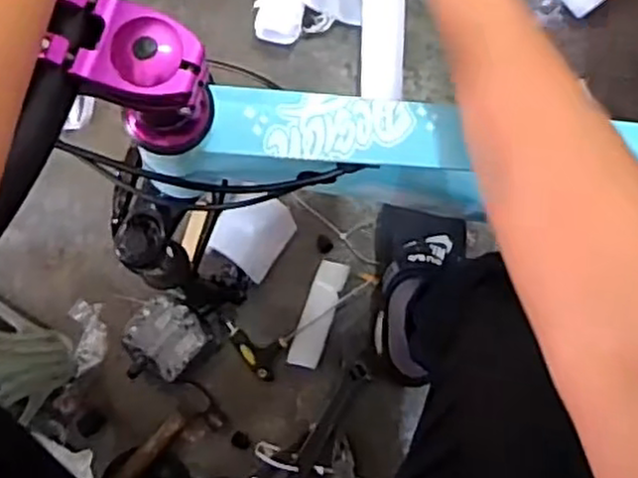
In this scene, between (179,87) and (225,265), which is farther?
(225,265)

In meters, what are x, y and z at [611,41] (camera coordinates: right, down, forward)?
(0.431, -0.292, 1.090)

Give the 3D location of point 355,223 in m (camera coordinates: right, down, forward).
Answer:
(0.050, -0.021, 1.022)

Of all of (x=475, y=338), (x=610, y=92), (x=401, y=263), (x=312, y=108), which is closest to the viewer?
(x=312, y=108)

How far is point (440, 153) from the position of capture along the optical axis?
1.505ft

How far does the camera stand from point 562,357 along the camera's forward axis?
36.6 centimetres

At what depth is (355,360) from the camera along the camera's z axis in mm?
981

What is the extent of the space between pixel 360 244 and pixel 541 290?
2.118 ft

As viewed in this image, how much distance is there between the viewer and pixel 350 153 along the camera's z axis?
44.2 centimetres

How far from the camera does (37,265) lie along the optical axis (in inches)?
39.10

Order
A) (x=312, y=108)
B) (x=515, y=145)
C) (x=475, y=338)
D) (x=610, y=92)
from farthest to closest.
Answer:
(x=610, y=92)
(x=475, y=338)
(x=312, y=108)
(x=515, y=145)

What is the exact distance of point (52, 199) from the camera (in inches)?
39.39

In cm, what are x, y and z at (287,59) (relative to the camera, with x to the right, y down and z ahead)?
(-4.7, -25.7, 104.2)

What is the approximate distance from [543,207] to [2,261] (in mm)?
821

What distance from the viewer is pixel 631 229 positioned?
13.43 inches

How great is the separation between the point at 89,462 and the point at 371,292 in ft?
1.456

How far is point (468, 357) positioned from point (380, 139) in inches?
7.91

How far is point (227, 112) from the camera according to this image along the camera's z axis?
420 mm

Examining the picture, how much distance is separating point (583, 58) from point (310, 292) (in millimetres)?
537

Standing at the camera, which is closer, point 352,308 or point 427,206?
point 427,206

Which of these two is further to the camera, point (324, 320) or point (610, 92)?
point (610, 92)

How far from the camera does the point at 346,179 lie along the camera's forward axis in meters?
0.532

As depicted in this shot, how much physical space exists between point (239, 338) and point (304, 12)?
46.9cm
